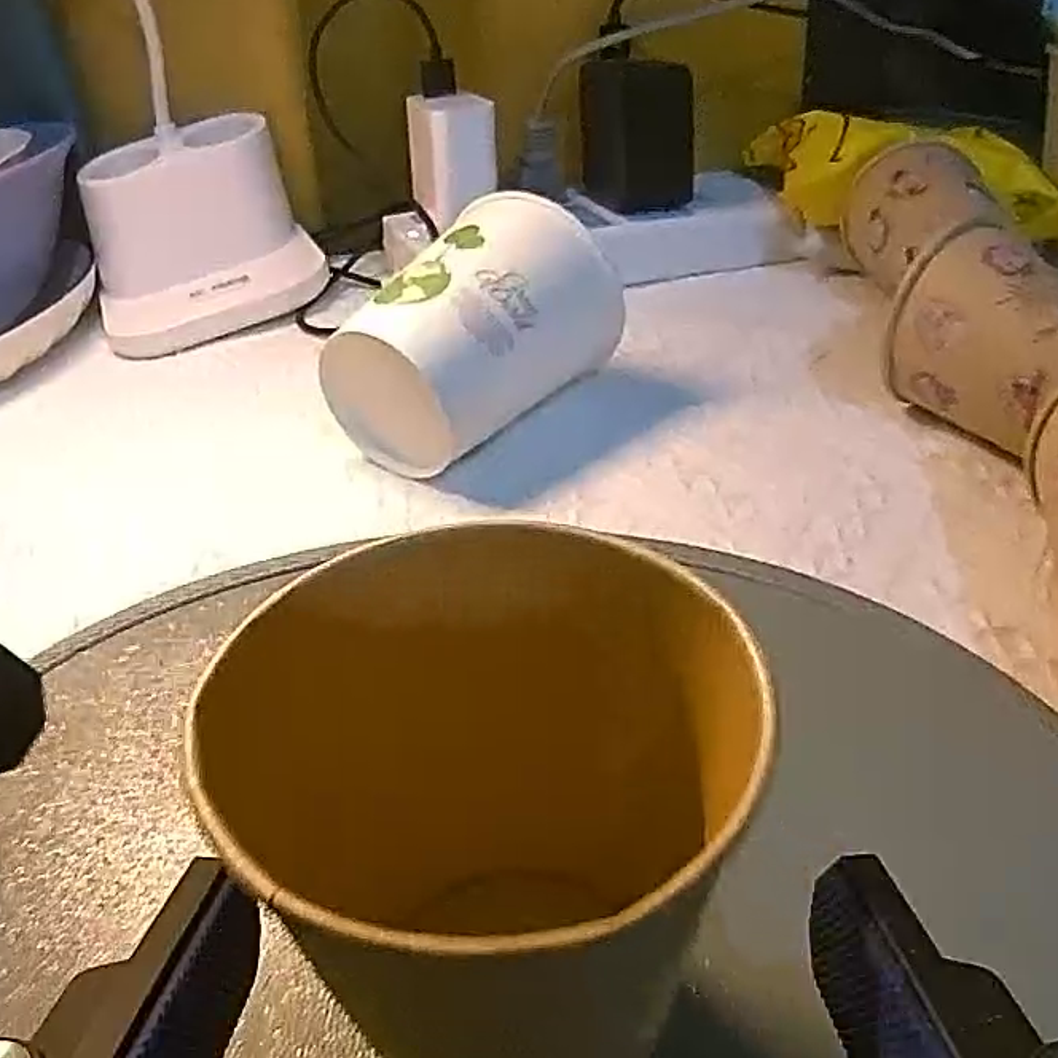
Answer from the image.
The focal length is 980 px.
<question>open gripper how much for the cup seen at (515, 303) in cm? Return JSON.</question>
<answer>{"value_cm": 6.0}</answer>
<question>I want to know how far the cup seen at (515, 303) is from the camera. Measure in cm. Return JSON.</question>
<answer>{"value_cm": 28.8}</answer>
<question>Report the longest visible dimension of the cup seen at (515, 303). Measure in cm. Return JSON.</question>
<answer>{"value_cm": 10.1}</answer>
